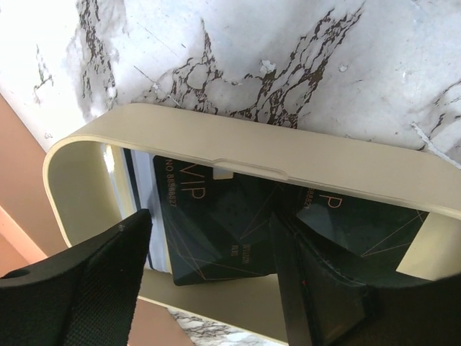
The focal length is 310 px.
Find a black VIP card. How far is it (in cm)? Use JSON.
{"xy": [215, 210], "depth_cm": 14.5}
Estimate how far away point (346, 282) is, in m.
0.064
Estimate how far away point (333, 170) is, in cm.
10.5
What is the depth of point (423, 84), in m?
0.113
